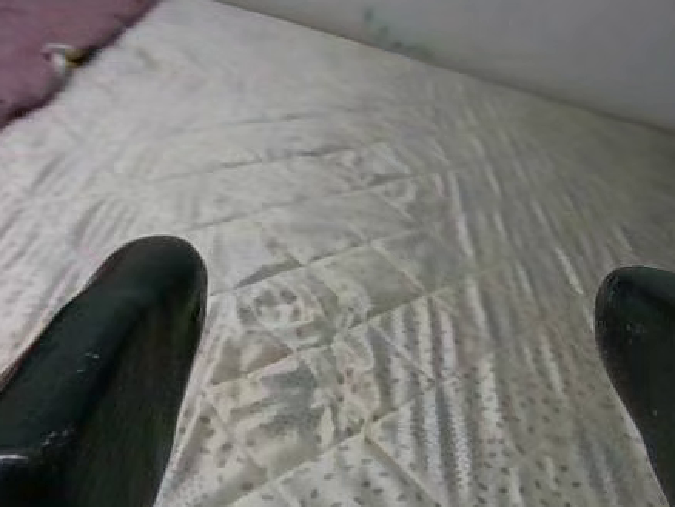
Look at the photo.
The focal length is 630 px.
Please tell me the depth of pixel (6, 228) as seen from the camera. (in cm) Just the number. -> 59.7
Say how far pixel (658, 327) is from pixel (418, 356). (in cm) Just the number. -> 52.5
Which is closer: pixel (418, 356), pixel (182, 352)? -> pixel (182, 352)
